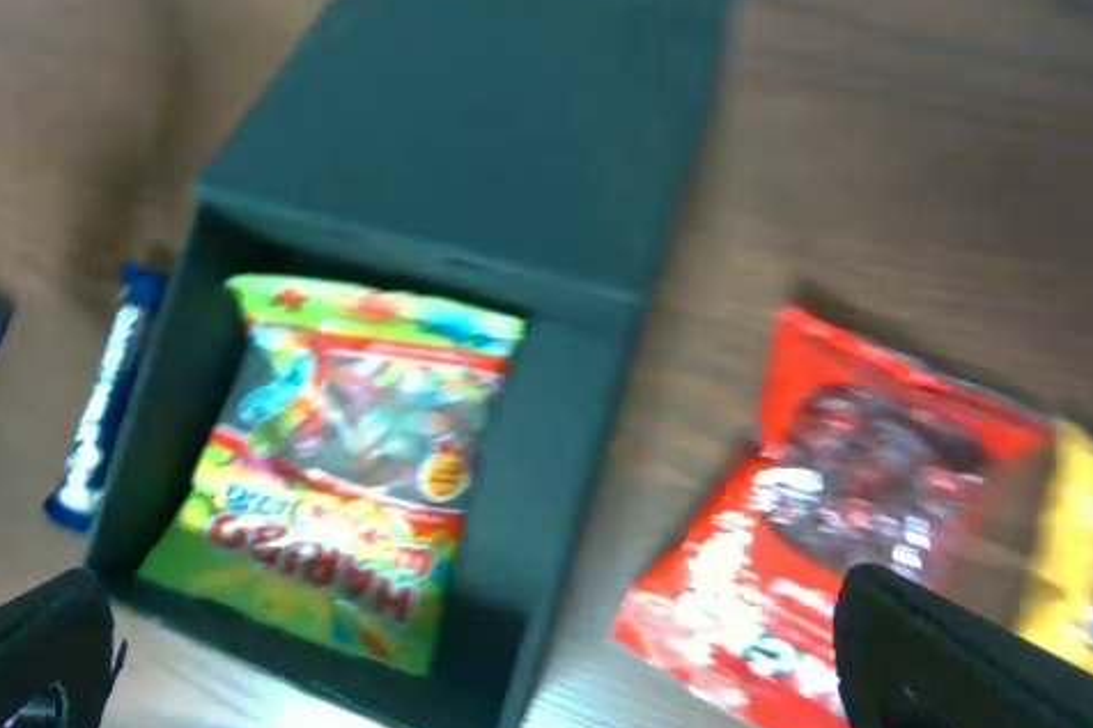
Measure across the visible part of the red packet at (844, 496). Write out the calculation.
Physical span ~ 16.3 cm
Edge pixels: (726, 708), (919, 363)
Apparent span = sqrt((919 - 726)**2 + (708 - 363)**2) = 395 px
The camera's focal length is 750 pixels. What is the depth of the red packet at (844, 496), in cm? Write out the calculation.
Depth = focal length * physical span / apparent span = 750 * 16.3 / 395 = 30.9 cm
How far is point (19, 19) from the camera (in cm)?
46.9
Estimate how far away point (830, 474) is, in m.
0.297
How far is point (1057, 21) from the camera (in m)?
0.326
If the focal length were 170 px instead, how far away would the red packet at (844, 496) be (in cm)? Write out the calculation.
Depth = focal length * physical span / apparent span = 170 * 16.3 / 395 = 7.0 cm
